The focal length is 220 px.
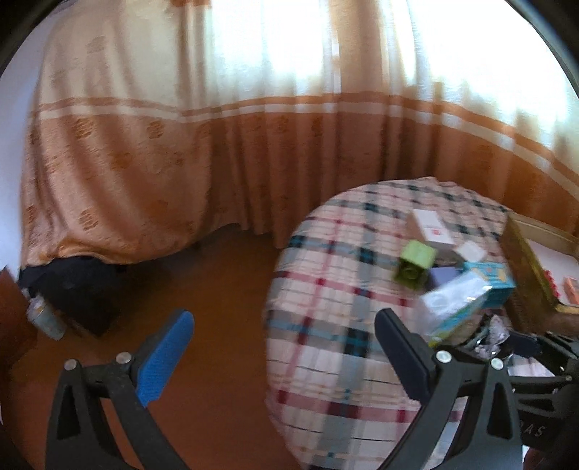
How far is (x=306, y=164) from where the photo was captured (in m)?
0.759

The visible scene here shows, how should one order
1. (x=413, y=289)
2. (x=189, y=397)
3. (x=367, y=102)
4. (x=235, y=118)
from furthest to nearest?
(x=235, y=118)
(x=189, y=397)
(x=367, y=102)
(x=413, y=289)

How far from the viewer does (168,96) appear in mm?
693

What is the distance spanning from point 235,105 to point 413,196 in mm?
877

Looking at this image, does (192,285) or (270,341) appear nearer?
(270,341)

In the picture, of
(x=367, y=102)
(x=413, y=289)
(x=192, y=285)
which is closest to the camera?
(x=413, y=289)

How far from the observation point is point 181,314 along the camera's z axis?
0.316ft

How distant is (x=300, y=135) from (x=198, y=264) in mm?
844

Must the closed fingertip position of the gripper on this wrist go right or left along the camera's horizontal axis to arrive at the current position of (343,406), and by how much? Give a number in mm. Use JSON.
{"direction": "right", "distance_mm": 39}

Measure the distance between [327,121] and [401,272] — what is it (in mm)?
584

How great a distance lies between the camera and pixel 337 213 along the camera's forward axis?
11.64 inches

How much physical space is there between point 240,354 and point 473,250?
2.649 feet

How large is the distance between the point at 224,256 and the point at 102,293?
0.698m

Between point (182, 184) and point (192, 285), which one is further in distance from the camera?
point (192, 285)

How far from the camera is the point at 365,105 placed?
0.478m

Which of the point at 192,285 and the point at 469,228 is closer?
the point at 469,228

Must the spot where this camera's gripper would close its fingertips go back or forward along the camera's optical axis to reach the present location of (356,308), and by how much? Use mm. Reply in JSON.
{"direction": "forward", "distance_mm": 45}

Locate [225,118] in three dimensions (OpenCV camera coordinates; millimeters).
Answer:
(-273, -617, 903)

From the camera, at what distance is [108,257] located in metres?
0.664

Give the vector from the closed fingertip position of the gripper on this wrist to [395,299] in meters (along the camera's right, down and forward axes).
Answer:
(0.104, 0.013, 0.052)

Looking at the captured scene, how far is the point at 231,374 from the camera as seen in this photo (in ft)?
2.319

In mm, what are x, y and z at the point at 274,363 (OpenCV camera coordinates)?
(-6, 82, 143)

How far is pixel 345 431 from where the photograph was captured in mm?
96

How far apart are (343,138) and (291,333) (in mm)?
635

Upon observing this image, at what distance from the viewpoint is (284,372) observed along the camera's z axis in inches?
5.31

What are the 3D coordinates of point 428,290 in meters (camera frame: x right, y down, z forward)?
(0.145, 0.043, 0.185)

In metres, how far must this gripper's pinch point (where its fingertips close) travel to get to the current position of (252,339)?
0.774
